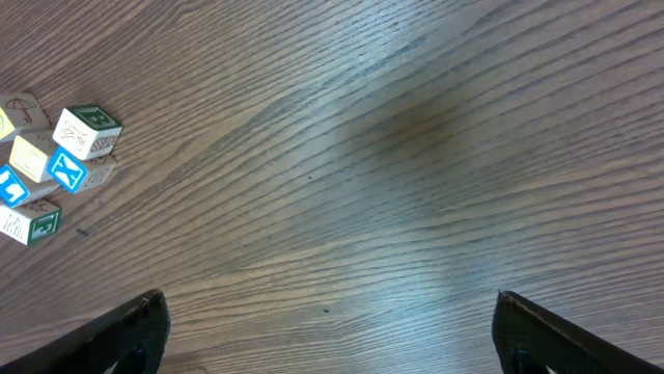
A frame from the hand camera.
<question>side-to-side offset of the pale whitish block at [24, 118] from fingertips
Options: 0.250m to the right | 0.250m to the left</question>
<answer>0.250m to the left</answer>
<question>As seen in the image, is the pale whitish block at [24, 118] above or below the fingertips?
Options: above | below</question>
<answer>above</answer>
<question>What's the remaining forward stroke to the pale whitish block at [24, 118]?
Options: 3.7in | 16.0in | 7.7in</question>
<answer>7.7in</answer>
